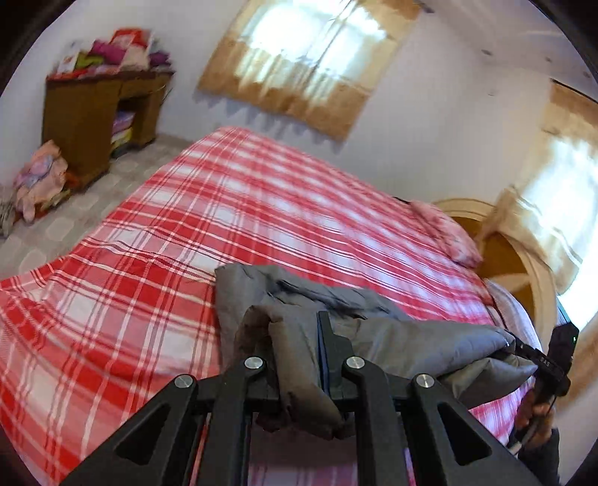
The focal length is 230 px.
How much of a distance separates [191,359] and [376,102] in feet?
7.742

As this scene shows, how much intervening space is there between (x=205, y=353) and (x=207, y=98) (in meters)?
2.182

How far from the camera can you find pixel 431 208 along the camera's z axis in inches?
53.96

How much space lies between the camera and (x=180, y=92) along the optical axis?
1.492 metres

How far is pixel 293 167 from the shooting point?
976 millimetres

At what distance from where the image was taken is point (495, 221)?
3.902 feet

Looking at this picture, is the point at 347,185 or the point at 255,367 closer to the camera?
the point at 255,367

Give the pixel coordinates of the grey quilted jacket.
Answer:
(392, 322)

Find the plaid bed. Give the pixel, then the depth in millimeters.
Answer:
(224, 209), 509 millimeters

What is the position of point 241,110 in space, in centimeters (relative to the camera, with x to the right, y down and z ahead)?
(-54.7, -132.8, 173.8)

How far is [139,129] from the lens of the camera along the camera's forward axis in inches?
53.89

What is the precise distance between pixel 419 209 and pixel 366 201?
22.38 inches

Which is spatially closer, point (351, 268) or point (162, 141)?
point (351, 268)

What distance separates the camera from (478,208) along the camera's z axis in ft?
4.664

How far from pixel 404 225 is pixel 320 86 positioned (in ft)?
4.810

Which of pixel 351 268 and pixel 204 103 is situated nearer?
pixel 351 268

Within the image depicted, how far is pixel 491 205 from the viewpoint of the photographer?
1292mm

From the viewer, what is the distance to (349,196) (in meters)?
1.029

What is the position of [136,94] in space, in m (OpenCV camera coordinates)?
(-1.237, -1.217, 1.054)
